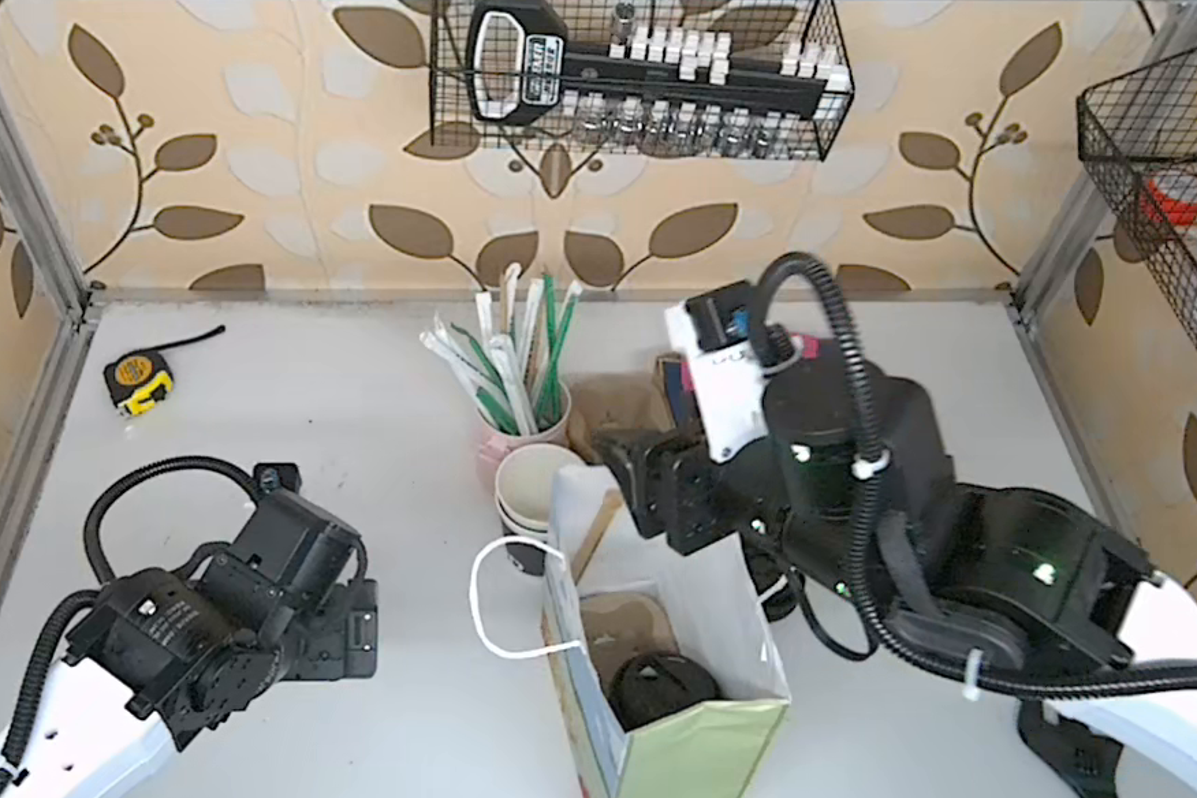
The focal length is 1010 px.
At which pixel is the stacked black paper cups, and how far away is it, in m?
(522, 500), 0.898 m
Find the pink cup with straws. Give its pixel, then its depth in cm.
(504, 364), 88.4 cm
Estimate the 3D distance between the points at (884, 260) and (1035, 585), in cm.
85.9
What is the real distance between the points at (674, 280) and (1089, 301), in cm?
47.6
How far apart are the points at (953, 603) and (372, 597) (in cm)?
40.6
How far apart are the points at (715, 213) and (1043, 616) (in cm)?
81.6
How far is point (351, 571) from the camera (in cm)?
60.5
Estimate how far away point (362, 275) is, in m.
1.236
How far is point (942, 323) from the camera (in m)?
1.207
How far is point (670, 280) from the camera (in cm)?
124.8
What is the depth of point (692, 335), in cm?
54.7
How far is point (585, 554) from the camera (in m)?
0.844
